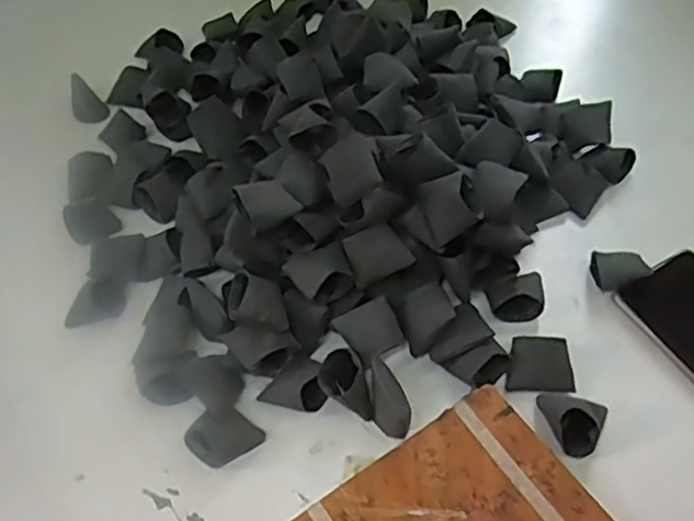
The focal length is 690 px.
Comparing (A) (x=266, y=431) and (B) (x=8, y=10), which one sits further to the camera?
(B) (x=8, y=10)

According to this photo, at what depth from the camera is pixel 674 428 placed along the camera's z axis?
43.0 centimetres

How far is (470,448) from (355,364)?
87 mm

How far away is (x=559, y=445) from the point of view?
0.42 m

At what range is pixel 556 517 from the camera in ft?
1.29

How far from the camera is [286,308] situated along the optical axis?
18.50 inches

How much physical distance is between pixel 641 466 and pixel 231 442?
0.25 metres

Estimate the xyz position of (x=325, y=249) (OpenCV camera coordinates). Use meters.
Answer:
(-0.015, -0.007, 0.465)

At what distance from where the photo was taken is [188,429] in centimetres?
43.8

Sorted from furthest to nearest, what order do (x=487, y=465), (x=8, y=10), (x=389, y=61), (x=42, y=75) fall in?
(x=8, y=10) > (x=42, y=75) > (x=389, y=61) > (x=487, y=465)

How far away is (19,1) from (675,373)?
808 millimetres

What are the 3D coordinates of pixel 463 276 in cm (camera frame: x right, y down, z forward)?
(8.0, 1.1, 47.1)

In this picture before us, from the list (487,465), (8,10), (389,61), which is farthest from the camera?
(8,10)

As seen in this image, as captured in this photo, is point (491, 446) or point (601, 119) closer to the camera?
point (491, 446)

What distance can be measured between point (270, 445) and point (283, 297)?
0.10 metres

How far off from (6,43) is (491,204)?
0.62 metres

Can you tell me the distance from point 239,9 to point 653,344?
554 mm

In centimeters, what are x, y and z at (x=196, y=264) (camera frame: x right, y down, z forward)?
(-10.9, 0.3, 50.2)

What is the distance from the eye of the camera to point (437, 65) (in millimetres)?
587

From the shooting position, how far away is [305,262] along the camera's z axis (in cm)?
45.7

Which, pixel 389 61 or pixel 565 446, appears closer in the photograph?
pixel 565 446

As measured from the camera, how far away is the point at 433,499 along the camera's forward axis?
0.40 metres

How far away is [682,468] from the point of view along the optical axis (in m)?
0.42
